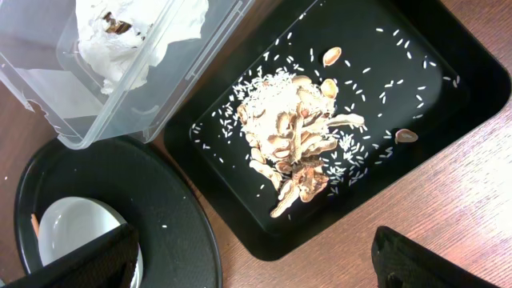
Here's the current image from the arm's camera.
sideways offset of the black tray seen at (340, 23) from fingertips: right by 8.3 centimeters
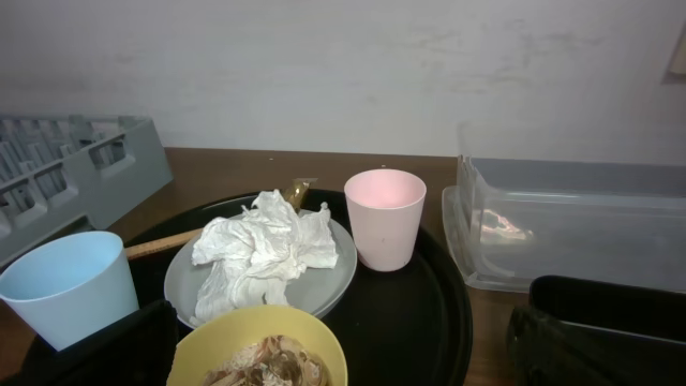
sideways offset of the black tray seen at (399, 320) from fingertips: right by 5.1 centimeters
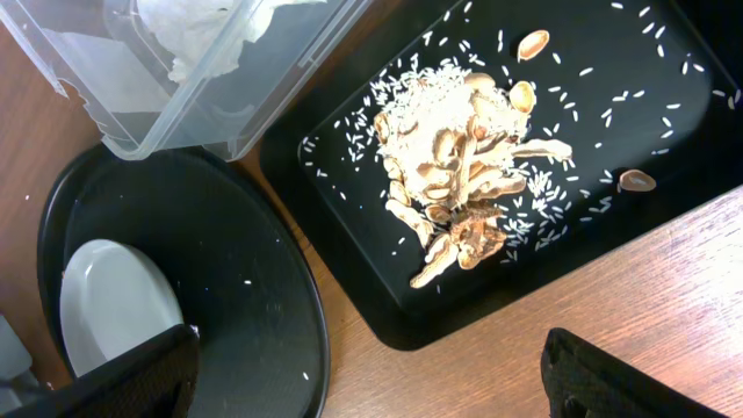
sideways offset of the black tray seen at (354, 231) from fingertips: left by 1.2 centimeters
